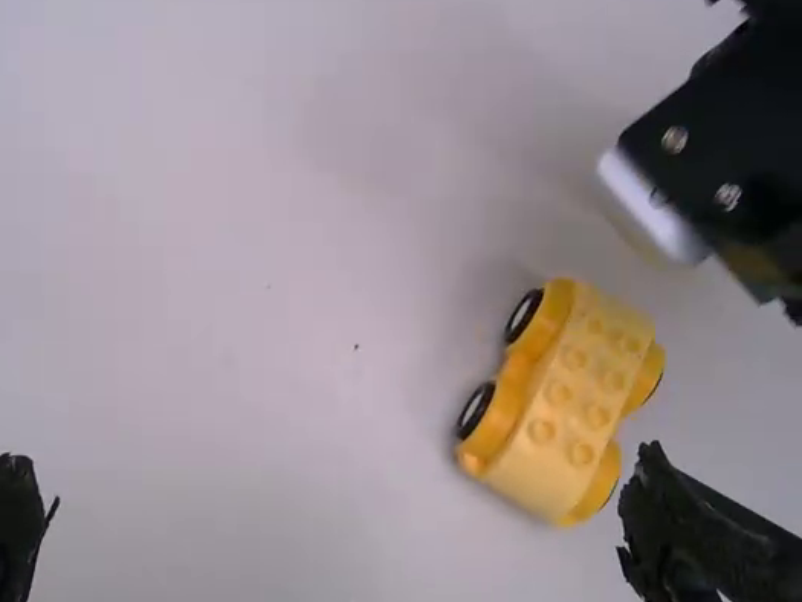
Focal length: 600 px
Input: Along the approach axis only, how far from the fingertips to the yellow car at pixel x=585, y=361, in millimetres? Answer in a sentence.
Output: The remaining forward travel before the fingers are even with the yellow car at pixel x=585, y=361 is 123 mm.
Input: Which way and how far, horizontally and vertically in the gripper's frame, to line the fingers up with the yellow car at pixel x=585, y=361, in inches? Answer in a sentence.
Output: Aligning the claw with the yellow car at pixel x=585, y=361 in the tool frame takes 4.0 in right and 2.3 in down.
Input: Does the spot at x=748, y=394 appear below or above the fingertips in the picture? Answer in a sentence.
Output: In the picture, the spot at x=748, y=394 is above the fingertips.
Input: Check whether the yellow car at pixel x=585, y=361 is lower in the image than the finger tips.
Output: No.
